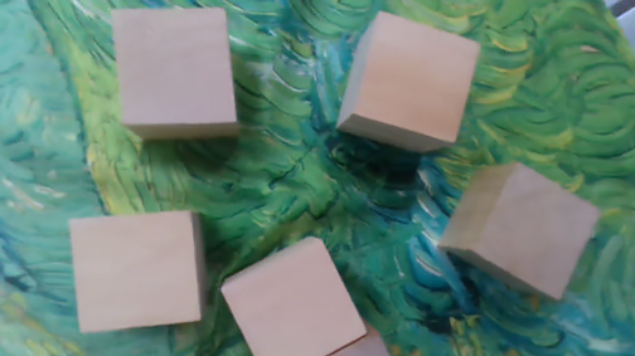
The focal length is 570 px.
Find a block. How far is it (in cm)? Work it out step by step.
Position in the image: (519, 227)
Endpoints: (463, 196), (577, 258)
Span in pixels = √((577 − 463)² + (258 − 196)²) = 130 px
Actual span ≈ 7.7 cm
Depth = focal length × actual span / span in pixels = 570 × 7.7 / 130 = 33.8 cm
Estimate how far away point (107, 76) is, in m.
0.344
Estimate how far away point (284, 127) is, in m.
0.360
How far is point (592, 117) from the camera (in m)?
0.389
